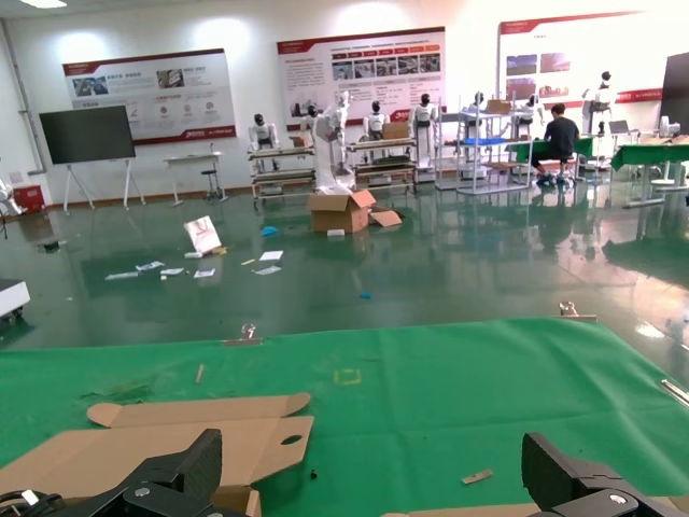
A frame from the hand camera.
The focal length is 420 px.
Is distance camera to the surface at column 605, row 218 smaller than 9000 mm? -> yes
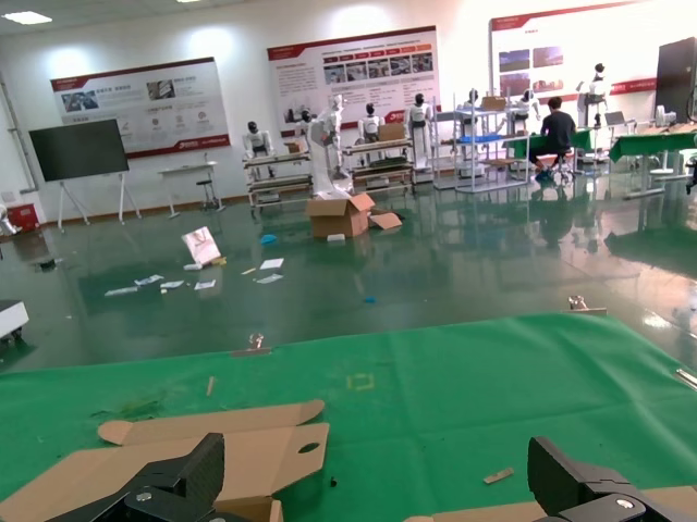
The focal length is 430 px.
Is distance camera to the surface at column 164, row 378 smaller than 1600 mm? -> yes
